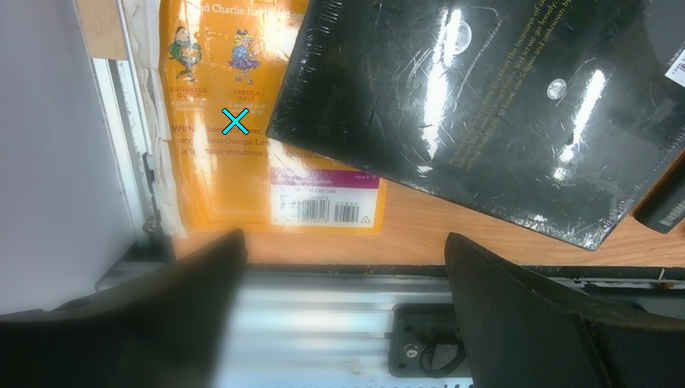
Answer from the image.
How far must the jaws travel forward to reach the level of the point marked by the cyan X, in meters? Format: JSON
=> {"estimate_m": 0.065}
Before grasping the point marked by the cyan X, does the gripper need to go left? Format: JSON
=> {"estimate": true}
